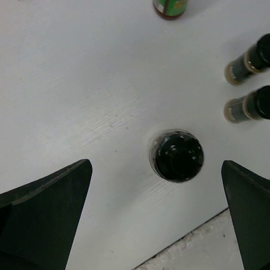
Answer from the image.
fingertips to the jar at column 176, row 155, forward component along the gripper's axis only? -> 4.1cm
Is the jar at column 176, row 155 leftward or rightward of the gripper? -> Right
